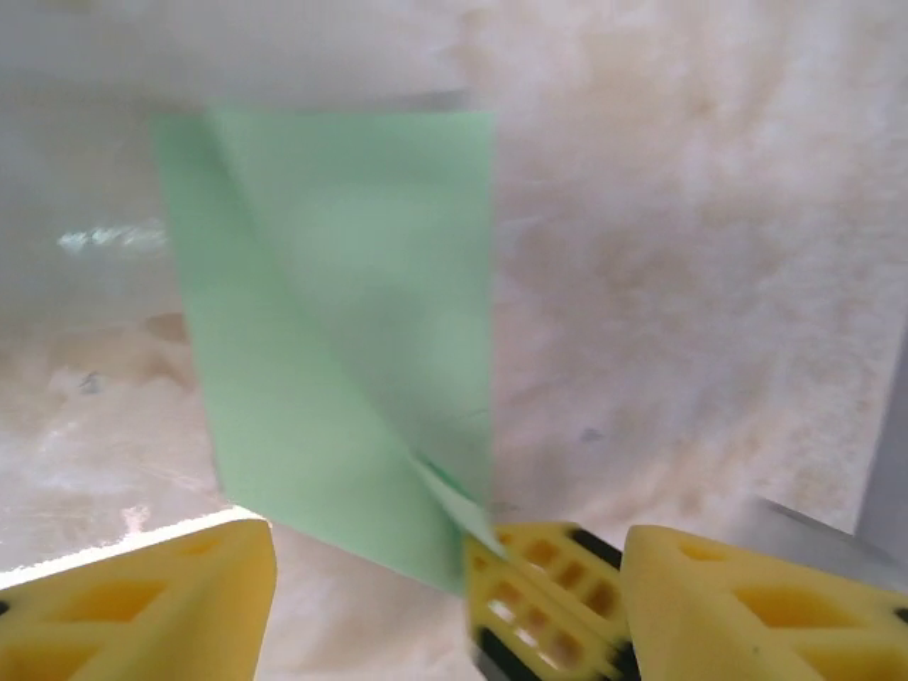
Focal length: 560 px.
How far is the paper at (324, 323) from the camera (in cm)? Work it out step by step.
Actual span ~ 12.6 cm
Edges: (323, 116), (327, 541)
Apparent span = sqrt((327 - 323)**2 + (541 - 116)**2) = 425 px
Depth = focal length * actual span / apparent span = 560 * 12.6 / 425 = 16.6 cm
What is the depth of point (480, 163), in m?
0.18
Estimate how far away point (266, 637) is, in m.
0.17
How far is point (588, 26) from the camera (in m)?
0.19
